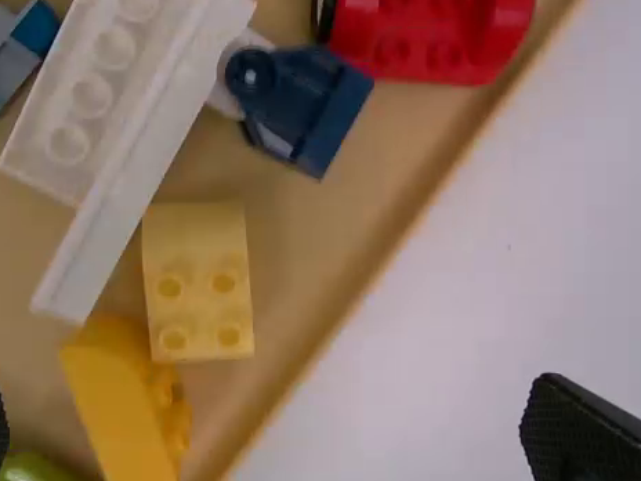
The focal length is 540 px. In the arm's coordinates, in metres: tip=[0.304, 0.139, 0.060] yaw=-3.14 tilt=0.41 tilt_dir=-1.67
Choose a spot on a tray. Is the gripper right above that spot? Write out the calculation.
Tray: pixel (343, 268)
Spot straight below the gripper: (257, 313)
Offset right in the image ≈ 0.030 m
Offset up in the image ≈ 0.011 m
Image right, in the arm's axes = (cos(yaw), sin(yaw)) = (cos(-3.14), sin(-3.14)) = (-1.000, -0.002)
Image up, in the arm's axes = (-sin(yaw), cos(yaw)) = (0.002, -1.000)
Move = offset right × image right + offset up × image up = 0.030 × (-1.000, -0.002) + 0.011 × (0.002, -1.000) = (-0.030, -0.011) m
Goal = tip + move = (0.304, 0.139) + (-0.030, -0.011) = (0.274, 0.128) m
Distance to move = √((-0.030)² + (-0.011)²) = 0.032 m
Lined up (within 0.02 m)? 0.032 ≥ 0.02, so no
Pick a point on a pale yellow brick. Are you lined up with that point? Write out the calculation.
Pale yellow brick: pixel (199, 284)
Spot straight below the gripper: (257, 313)
Offset right in the image ≈ -0.018 m
Offset up in the image ≈ 0.010 m
Image right, in the arm's axes = (cos(yaw), sin(yaw)) = (cos(-3.14), sin(-3.14)) = (-1.000, -0.002)
Image up, in the arm's axes = (-sin(yaw), cos(yaw)) = (0.002, -1.000)
Move = offset right × image right + offset up × image up = -0.018 × (-1.000, -0.002) + 0.010 × (0.002, -1.000) = (0.018, -0.010) m
Goal = tip + move = (0.304, 0.139) + (0.018, -0.010) = (0.322, 0.129) m
Distance to move = √(0.018² + (-0.010)²) = 0.021 m
Lined up (within 0.02 m)? 0.021 ≥ 0.02, so no
